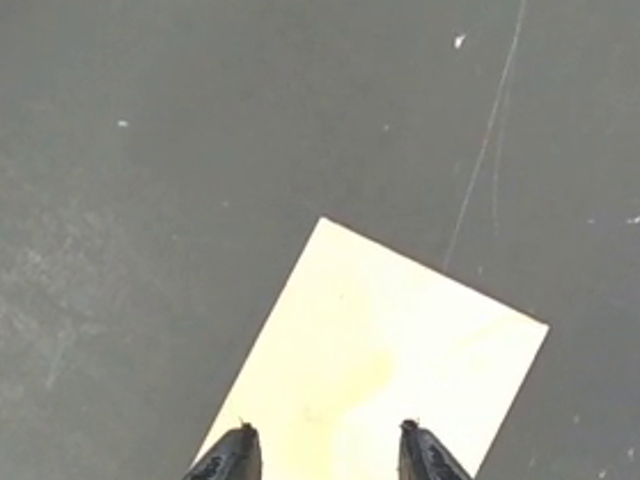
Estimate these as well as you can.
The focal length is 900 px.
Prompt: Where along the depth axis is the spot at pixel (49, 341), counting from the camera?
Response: 0.414 m

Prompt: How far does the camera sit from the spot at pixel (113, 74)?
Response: 0.436 m

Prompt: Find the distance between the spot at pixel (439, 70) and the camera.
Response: 0.417 m

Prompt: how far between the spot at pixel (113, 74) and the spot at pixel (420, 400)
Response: 0.210 m

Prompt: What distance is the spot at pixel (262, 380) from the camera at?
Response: 0.398 m

